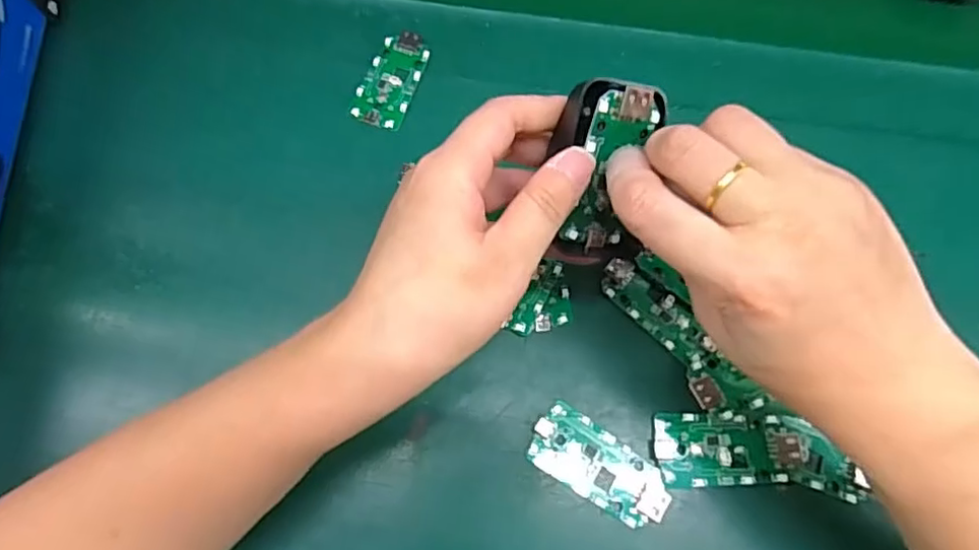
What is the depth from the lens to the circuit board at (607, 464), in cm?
28.3
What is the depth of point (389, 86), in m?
0.360
